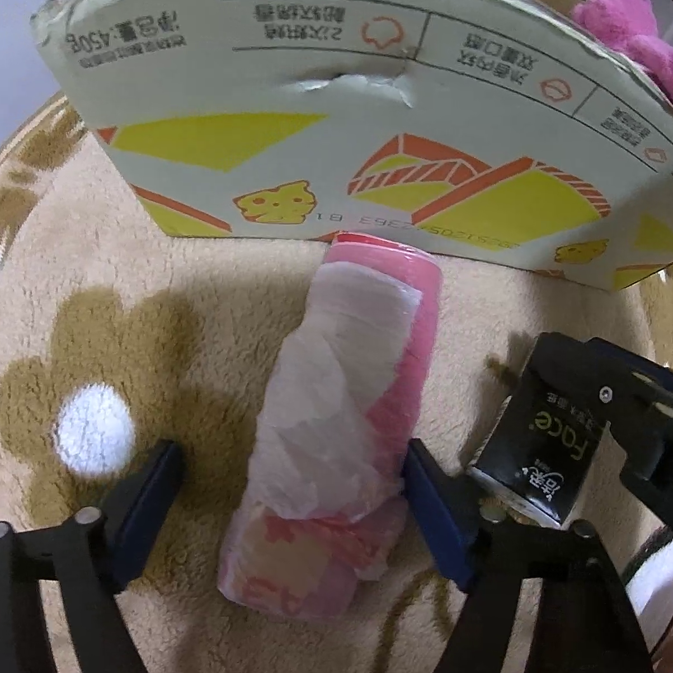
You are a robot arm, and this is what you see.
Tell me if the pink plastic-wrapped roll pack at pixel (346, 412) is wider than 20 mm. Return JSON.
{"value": true}

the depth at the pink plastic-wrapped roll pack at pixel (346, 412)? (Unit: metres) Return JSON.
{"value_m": 0.098}

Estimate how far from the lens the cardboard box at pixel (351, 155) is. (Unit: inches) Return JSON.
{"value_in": 3.1}

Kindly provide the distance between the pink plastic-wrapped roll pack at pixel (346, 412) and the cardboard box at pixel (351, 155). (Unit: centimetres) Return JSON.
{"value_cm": 7.1}

